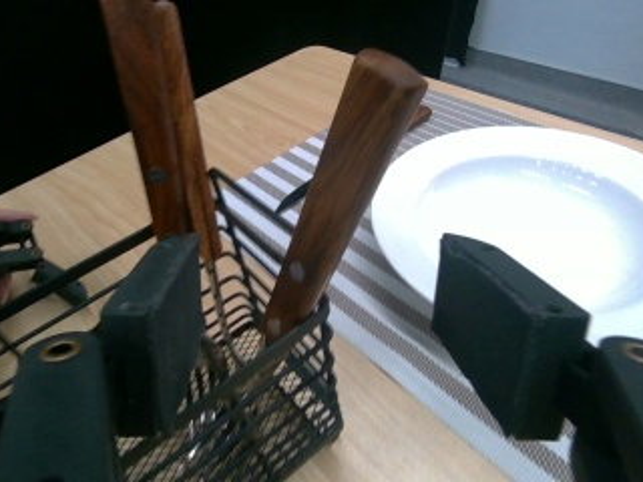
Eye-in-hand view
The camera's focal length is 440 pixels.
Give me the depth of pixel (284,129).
18.2 in
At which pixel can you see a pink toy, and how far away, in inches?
Pink toy not found
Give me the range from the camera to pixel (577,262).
11.9 in
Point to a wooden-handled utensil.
(348,191)
